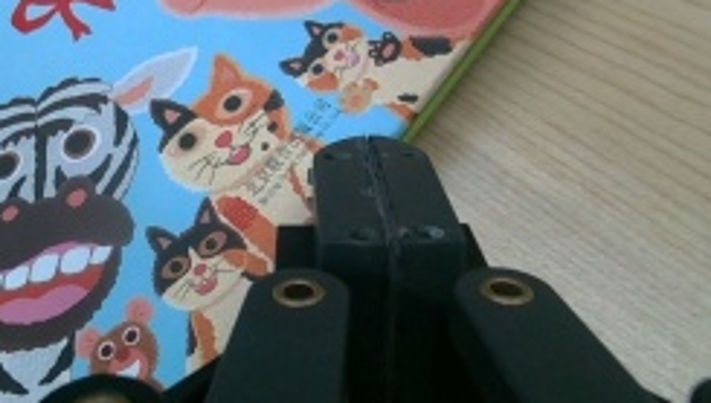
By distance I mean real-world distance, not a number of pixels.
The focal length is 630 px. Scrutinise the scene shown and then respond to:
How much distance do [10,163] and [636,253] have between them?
0.111 m

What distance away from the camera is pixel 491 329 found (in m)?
0.065

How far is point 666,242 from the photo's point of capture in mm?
116

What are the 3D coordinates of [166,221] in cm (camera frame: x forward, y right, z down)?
(9.6, -2.9, 0.3)

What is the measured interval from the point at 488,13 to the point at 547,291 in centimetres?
5.5

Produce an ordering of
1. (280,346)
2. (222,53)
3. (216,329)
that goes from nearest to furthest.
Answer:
(280,346) < (216,329) < (222,53)

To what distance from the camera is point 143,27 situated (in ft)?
0.388

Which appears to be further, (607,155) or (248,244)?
(607,155)

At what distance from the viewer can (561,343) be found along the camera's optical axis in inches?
2.51

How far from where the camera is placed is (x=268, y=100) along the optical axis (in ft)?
0.336

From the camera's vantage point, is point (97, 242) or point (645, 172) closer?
point (97, 242)

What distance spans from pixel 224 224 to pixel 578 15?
90mm

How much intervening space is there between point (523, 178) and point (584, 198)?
11mm

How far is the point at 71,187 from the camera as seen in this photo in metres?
0.099

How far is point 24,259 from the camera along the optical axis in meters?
0.096

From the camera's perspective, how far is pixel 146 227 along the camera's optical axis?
0.096m

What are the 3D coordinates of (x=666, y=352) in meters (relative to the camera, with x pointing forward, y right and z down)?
(0.109, 0.051, 0.025)

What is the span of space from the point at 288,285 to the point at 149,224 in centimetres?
3.7

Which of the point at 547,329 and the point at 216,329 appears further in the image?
the point at 216,329

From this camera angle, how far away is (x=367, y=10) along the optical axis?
11.3 cm

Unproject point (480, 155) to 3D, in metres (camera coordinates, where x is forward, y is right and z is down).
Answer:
(0.127, 0.025, -0.009)

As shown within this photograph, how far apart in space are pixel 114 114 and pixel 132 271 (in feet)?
0.097

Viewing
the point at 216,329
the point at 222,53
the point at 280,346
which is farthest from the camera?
the point at 222,53
